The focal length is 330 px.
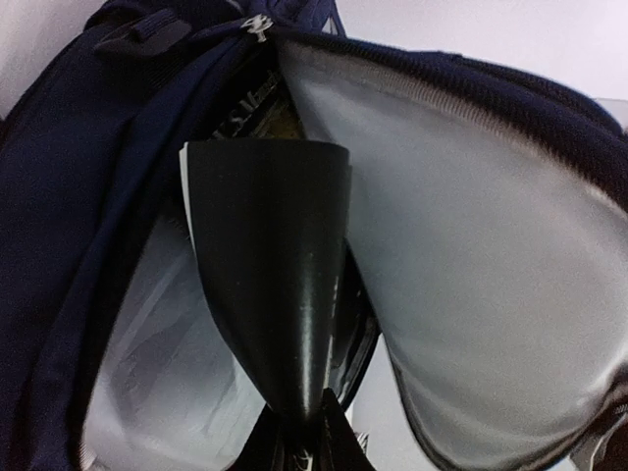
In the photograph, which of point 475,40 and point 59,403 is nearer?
point 59,403

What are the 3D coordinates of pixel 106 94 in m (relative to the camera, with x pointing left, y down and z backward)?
(0.095, -0.064, -0.131)

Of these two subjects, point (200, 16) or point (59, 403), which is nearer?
point (59, 403)

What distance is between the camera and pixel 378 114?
12.1 centimetres

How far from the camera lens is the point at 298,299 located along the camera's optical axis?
0.082 meters

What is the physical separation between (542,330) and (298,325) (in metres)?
0.105

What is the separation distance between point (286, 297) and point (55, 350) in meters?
0.093

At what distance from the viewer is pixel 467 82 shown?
3.46 inches

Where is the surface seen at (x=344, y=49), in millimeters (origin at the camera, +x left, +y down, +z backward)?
(-15, -70, -117)

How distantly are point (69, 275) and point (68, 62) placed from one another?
0.317 feet

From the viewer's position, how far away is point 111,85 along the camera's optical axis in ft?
0.431

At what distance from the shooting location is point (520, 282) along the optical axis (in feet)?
0.352

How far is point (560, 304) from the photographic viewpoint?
102 millimetres

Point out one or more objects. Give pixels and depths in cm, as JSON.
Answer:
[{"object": "book", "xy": [270, 266], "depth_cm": 8.0}]

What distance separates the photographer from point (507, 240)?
105 millimetres

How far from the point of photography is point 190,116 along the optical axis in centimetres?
13.0

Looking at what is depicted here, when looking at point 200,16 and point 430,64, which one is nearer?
point 430,64

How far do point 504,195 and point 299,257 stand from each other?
0.073 meters
